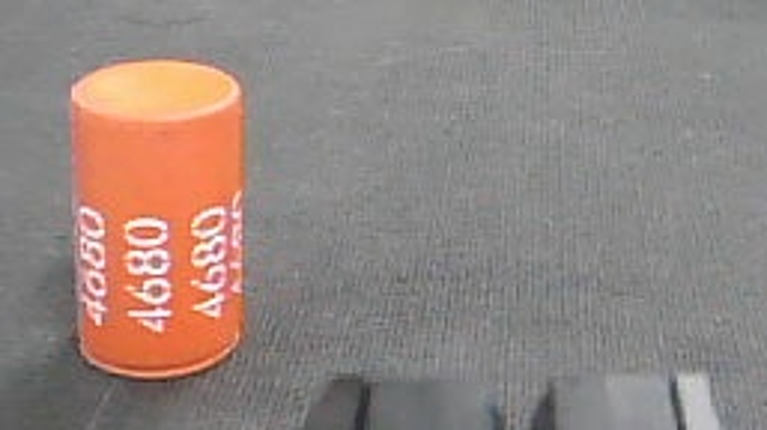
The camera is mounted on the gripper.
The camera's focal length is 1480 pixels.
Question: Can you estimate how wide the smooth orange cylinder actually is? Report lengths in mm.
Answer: About 44 millimetres

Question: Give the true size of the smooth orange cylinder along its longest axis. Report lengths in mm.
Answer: About 88 millimetres

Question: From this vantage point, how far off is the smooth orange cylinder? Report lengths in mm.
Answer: About 389 millimetres

